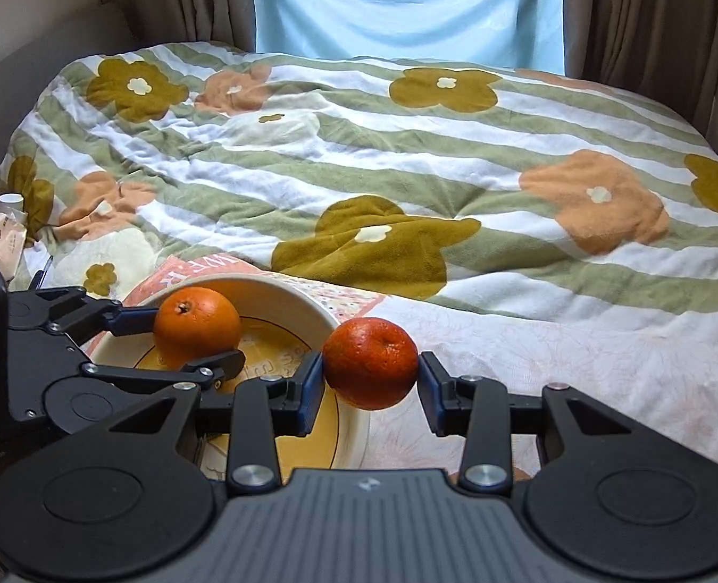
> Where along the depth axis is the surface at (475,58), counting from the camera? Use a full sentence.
From where the picture was taken, the surface at (475,58) is about 116.2 centimeters away.
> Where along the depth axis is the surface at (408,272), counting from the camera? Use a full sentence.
From where the picture was taken, the surface at (408,272) is about 53.2 centimeters away.
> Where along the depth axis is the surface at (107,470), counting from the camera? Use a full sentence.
From where the picture was taken, the surface at (107,470) is about 5.3 centimeters away.
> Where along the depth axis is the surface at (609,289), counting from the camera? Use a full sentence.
From where the picture was taken, the surface at (609,289) is about 49.1 centimeters away.
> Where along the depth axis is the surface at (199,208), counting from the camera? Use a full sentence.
From where the picture was taken, the surface at (199,208) is about 69.0 centimeters away.
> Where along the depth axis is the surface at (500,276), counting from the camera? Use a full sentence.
From where the picture was taken, the surface at (500,276) is about 51.1 centimeters away.
